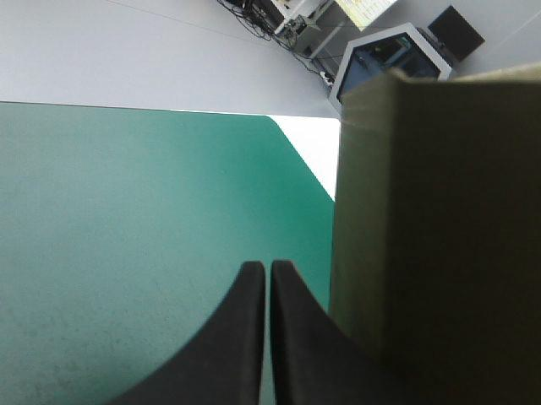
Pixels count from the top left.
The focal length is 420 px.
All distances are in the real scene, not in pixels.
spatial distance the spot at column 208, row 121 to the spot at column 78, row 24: 1.72 m
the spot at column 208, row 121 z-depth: 0.78 m
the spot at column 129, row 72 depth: 2.17 m
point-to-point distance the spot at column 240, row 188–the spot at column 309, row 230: 0.16 m
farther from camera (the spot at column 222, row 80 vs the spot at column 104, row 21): The spot at column 222, row 80
